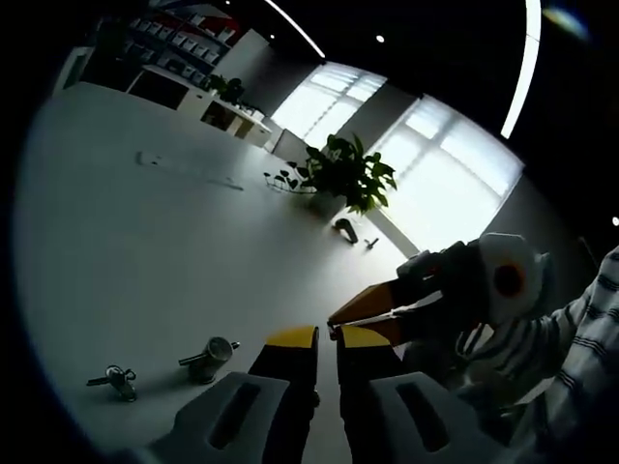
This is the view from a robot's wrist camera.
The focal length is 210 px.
distance from camera to pixel column 447, row 201: 213 cm
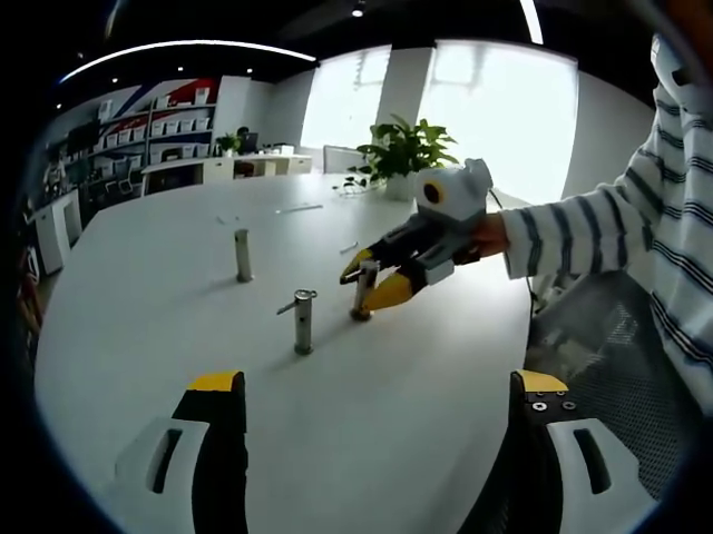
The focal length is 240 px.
distance from camera to pixel column 244, row 239: 25 cm
